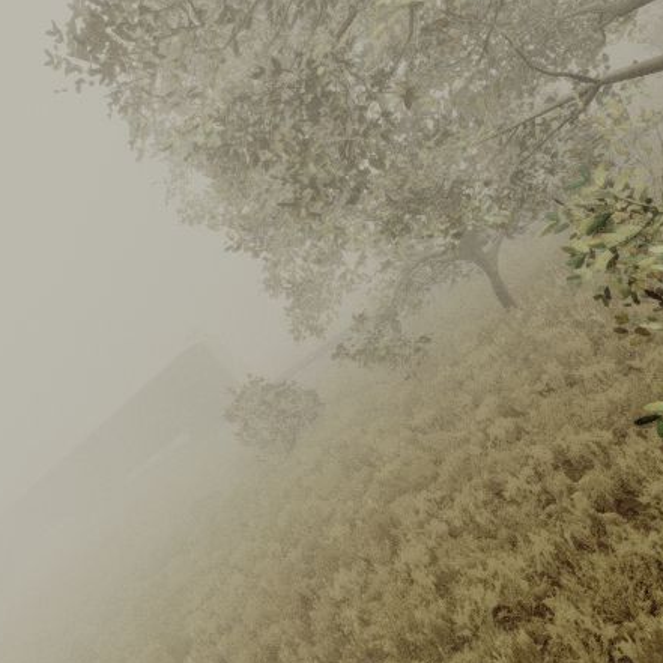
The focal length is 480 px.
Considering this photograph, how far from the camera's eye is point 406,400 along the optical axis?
11.8 metres

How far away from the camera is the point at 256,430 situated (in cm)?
1525

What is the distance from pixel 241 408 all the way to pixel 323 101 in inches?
406

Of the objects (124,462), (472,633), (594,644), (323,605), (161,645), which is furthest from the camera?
(124,462)

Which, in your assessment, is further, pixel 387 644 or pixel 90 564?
pixel 90 564

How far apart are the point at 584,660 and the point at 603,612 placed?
0.74m

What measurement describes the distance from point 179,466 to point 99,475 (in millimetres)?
8302

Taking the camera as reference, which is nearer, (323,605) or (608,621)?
(608,621)

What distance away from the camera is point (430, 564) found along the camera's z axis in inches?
263

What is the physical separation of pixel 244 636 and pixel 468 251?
386 inches

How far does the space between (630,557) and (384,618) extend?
9.54 ft

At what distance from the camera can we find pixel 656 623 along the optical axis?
12.7 feet

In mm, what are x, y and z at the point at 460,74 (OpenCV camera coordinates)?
(1668, -3357, 6981)

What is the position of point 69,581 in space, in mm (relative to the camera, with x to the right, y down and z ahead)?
(-12324, 11764, 20505)

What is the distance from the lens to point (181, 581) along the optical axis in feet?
37.4

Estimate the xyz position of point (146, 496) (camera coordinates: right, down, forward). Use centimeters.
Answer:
(-1119, 1003, 2717)

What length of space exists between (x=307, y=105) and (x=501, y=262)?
41.0 feet

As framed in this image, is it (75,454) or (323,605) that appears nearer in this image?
(323,605)

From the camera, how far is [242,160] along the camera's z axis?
263 inches

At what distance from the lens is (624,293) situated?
203 inches

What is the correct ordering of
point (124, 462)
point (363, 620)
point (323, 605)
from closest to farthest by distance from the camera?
point (363, 620), point (323, 605), point (124, 462)

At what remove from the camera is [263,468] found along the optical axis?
51.5ft

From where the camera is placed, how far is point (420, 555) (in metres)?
6.48
